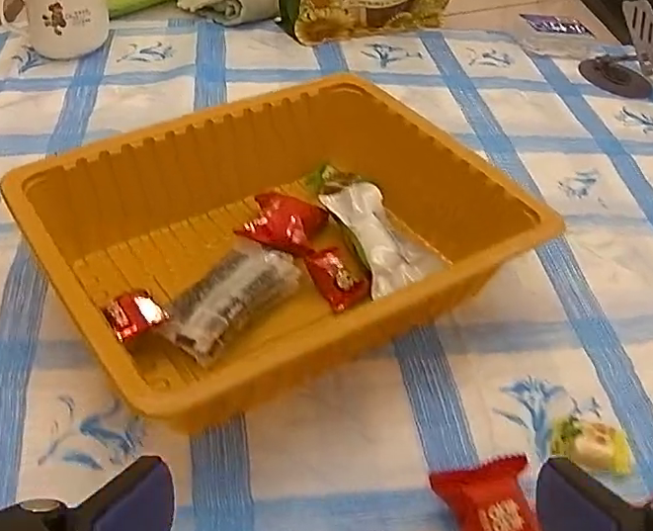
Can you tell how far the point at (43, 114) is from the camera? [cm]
58.4 cm
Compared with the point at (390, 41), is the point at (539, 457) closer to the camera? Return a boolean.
true
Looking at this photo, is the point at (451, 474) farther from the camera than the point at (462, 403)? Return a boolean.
false
